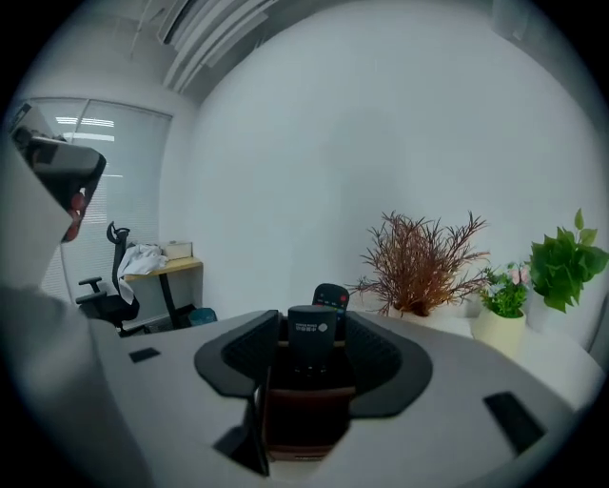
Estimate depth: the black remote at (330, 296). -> 0.179 m
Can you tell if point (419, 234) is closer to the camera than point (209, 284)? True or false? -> true
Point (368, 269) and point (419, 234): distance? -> 0.167 m
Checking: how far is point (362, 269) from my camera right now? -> 0.401 m
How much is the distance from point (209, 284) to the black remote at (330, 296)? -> 1.148 m
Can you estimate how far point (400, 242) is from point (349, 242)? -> 0.156 m
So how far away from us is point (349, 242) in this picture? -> 0.415 m
